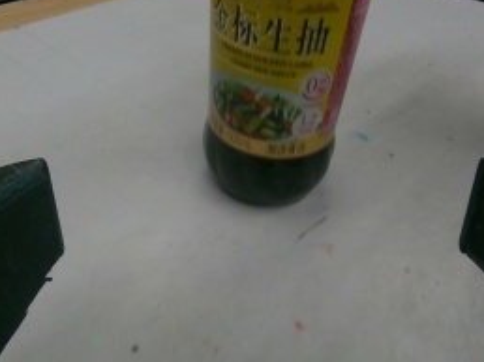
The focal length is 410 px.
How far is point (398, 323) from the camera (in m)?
0.164
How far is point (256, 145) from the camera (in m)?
0.176
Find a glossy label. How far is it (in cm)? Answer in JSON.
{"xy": [284, 59], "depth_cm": 14.6}
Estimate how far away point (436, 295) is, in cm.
17.5
